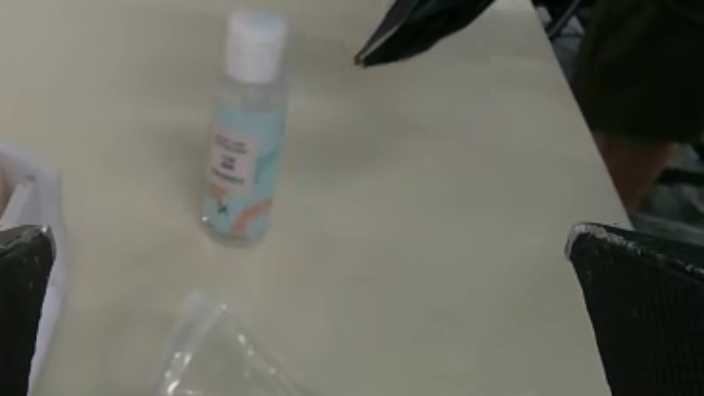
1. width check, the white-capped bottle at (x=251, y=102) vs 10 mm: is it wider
yes
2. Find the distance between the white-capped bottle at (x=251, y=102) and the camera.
299 mm
